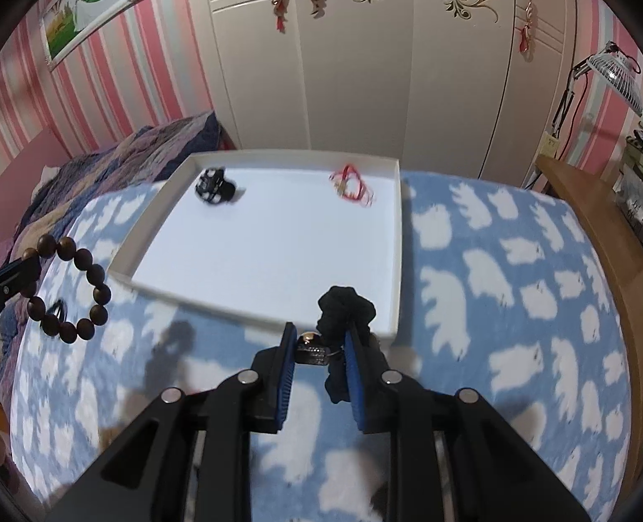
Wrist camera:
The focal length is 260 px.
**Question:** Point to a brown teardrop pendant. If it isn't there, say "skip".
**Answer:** skip

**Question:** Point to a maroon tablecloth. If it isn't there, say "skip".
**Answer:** skip

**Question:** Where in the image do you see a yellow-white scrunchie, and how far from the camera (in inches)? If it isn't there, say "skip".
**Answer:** skip

**Question:** Say whether the point at (351, 304) sits closer to the lens than the point at (263, 170) does.
**Answer:** yes

